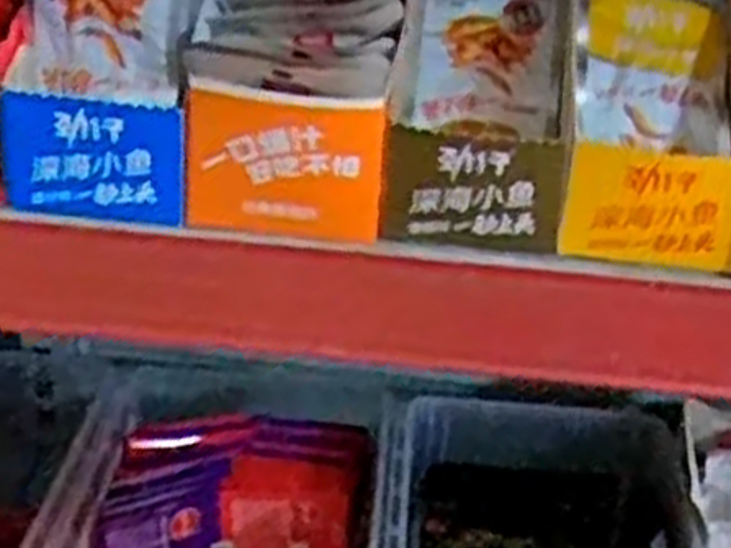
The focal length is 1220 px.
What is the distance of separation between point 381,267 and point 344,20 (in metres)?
0.100

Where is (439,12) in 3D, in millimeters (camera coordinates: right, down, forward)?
(34, -122, 566)

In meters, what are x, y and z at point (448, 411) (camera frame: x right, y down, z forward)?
(0.050, 0.082, 0.731)

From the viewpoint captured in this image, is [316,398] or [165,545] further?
[316,398]

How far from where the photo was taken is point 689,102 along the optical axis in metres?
0.509

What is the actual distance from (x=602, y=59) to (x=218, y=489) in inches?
13.17

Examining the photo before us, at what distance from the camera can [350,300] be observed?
486 mm

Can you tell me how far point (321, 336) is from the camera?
489mm

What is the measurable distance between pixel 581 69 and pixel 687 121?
0.050m

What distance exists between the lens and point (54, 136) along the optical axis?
47.8 cm

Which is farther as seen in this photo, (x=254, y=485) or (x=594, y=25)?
(x=254, y=485)

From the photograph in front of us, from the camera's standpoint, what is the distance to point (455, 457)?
73.4 centimetres

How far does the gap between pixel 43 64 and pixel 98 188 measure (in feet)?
0.181

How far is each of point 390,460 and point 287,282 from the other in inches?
8.32

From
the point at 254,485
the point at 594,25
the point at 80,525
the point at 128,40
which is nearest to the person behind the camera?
the point at 128,40

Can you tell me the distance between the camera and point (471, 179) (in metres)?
0.470

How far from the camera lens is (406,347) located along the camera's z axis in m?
0.488

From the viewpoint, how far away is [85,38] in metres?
0.479

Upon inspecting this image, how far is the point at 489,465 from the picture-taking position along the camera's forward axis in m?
0.732

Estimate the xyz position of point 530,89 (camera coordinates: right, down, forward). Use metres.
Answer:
(0.074, -0.083, 0.545)

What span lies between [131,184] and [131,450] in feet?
0.892

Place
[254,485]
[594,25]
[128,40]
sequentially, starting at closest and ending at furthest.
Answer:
1. [128,40]
2. [594,25]
3. [254,485]
